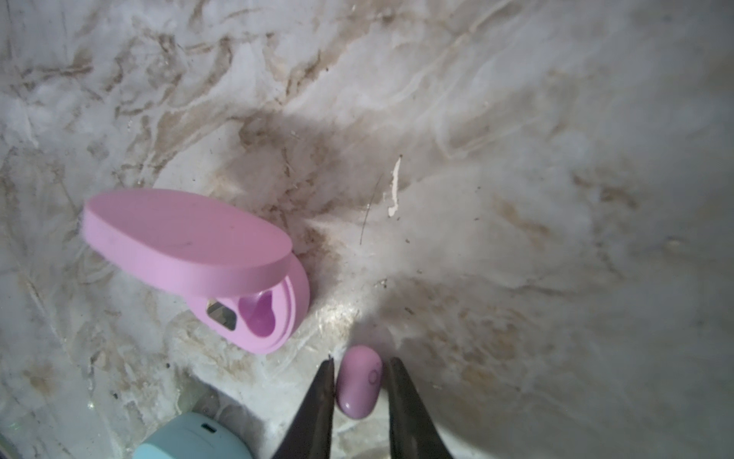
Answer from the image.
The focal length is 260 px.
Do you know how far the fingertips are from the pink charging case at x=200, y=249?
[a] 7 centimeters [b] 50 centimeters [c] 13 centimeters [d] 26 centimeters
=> [a] 7 centimeters
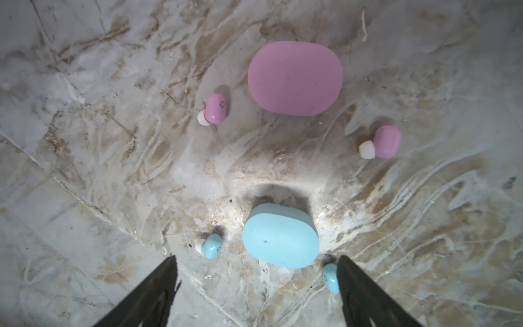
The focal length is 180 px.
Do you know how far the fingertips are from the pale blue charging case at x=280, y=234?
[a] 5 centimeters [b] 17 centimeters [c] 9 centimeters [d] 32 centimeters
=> [a] 5 centimeters
